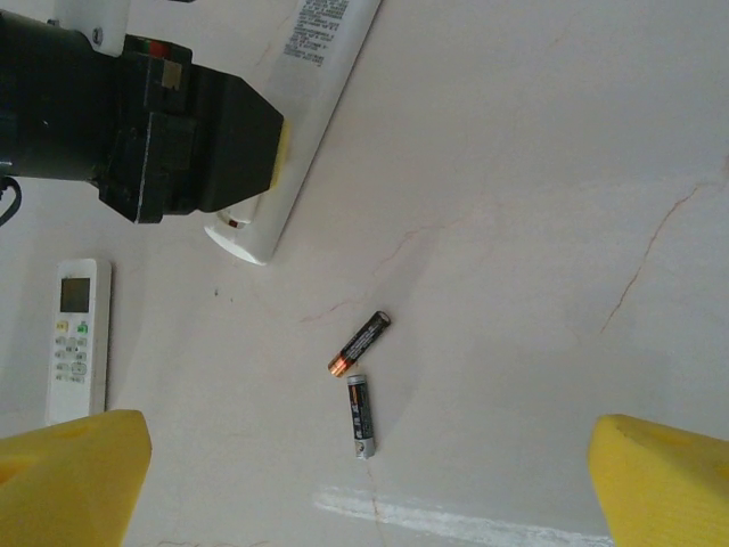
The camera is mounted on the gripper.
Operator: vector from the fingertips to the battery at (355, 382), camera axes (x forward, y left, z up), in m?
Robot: (0.145, 0.005, -0.024)
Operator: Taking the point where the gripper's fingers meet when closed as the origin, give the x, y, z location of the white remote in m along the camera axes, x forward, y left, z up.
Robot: (0.240, 0.214, -0.016)
